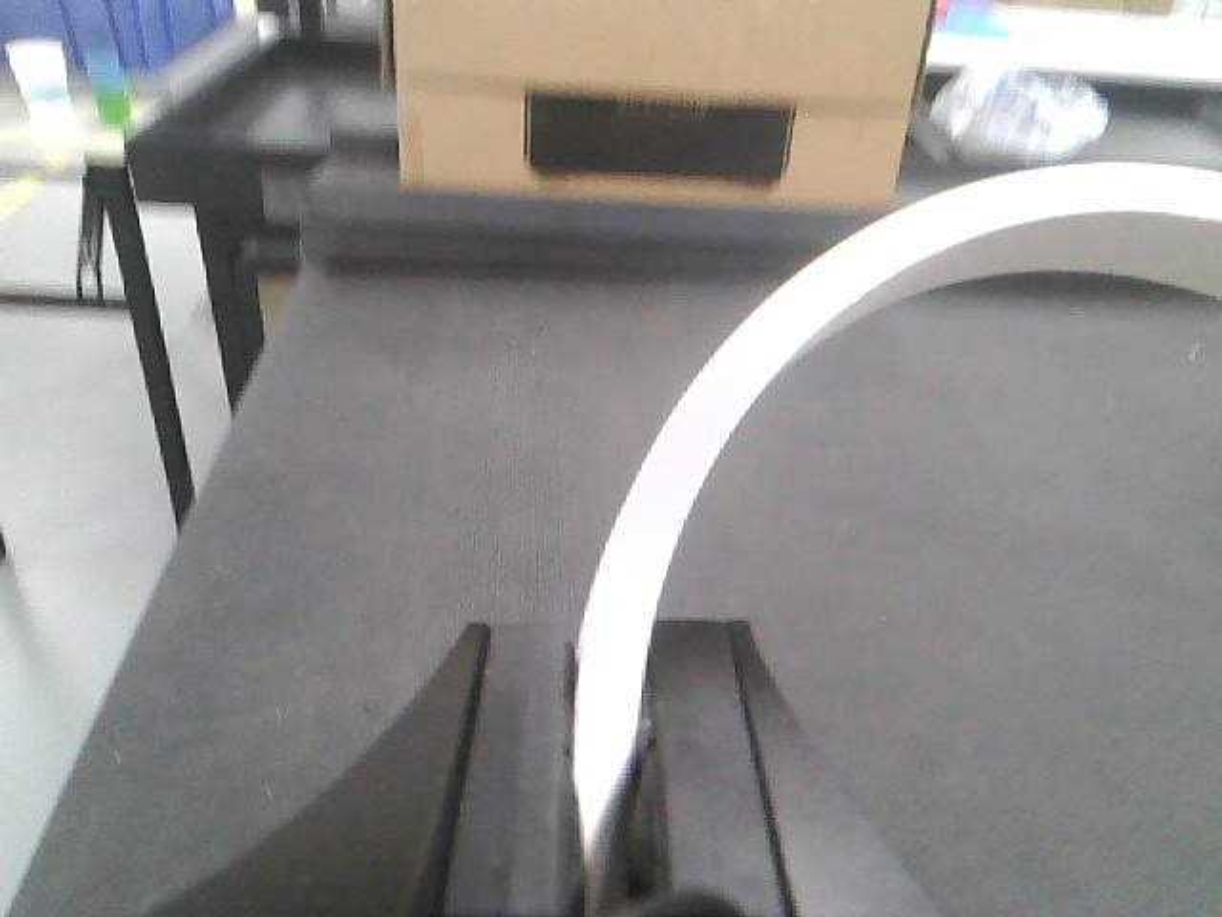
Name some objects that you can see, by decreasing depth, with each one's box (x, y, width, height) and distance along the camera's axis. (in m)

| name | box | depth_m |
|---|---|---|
| clear plastic bag | [930, 69, 179, 95] | 1.590 |
| white cup | [6, 38, 68, 94] | 1.296 |
| cardboard box | [393, 0, 539, 206] | 0.867 |

